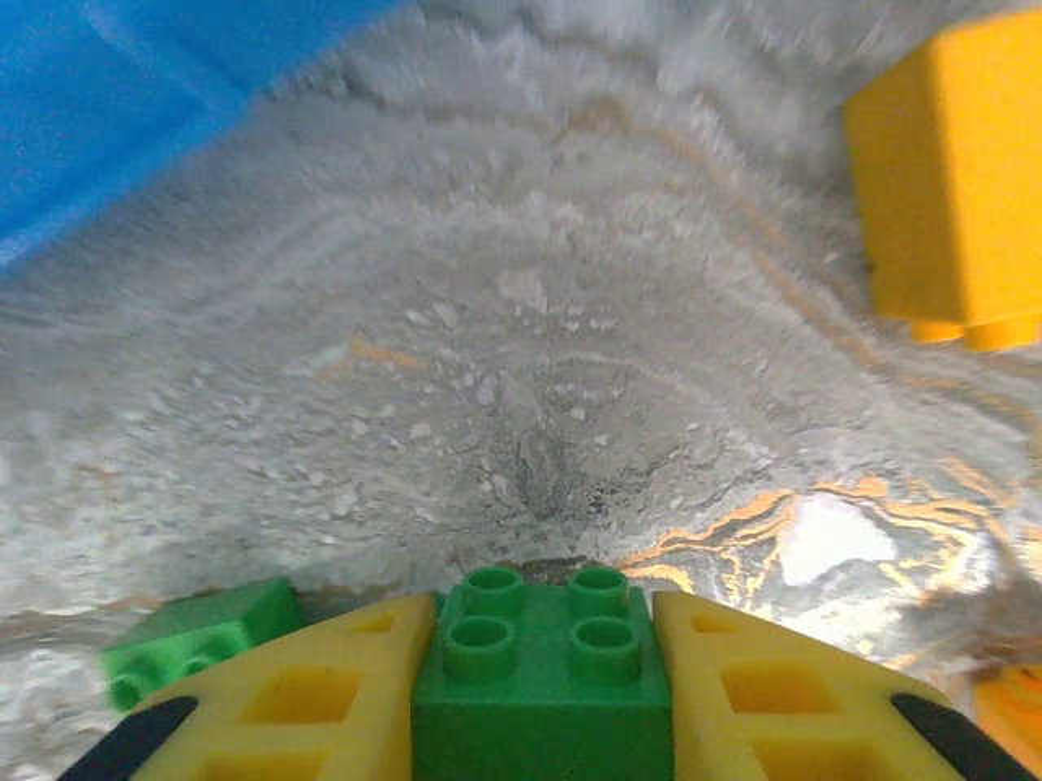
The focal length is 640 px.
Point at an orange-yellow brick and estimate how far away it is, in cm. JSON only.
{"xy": [946, 129], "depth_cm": 8.3}
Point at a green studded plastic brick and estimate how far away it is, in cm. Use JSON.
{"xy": [197, 633], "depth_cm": 12.0}
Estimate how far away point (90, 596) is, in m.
0.143
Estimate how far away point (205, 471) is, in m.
0.135
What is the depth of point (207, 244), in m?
0.127
